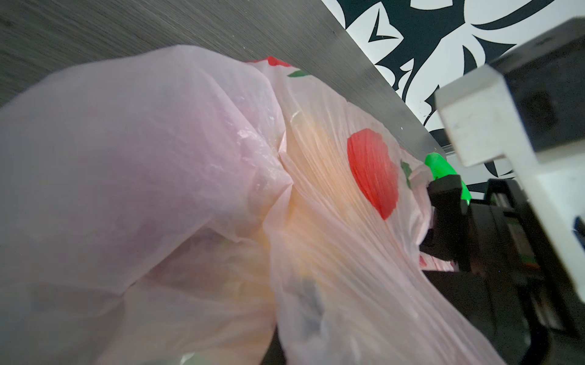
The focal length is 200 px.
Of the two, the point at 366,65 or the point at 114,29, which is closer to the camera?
the point at 114,29

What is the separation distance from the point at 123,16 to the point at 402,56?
0.564 metres

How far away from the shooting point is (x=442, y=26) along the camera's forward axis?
456mm

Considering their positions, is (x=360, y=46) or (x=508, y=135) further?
(x=360, y=46)

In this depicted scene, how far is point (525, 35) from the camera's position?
1.510 ft

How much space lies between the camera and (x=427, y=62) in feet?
1.744

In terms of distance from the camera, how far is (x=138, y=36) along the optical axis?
165mm

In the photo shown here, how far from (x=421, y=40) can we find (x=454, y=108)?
0.547 meters

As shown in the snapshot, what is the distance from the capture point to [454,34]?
1.536 feet

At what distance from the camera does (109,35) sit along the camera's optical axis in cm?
15.2

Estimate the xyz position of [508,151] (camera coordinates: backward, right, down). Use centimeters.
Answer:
(-6.9, 7.1, -0.7)

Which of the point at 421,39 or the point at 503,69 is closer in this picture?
the point at 503,69

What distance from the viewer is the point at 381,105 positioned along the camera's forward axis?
478 mm

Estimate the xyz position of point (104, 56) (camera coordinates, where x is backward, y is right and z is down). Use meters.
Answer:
(-0.147, -0.141, -0.080)

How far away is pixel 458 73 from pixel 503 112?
0.653 meters

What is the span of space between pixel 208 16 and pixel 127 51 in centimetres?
9.5

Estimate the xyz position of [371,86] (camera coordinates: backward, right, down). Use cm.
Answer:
(-46.2, 16.1, -18.7)

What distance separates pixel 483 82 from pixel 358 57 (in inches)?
17.34

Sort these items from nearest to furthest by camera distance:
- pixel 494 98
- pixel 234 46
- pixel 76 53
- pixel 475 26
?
pixel 494 98
pixel 76 53
pixel 234 46
pixel 475 26

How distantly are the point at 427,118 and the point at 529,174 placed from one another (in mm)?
754

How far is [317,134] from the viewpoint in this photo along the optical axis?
110 mm

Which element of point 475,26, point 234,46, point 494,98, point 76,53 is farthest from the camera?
point 475,26

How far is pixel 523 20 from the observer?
1.422 ft
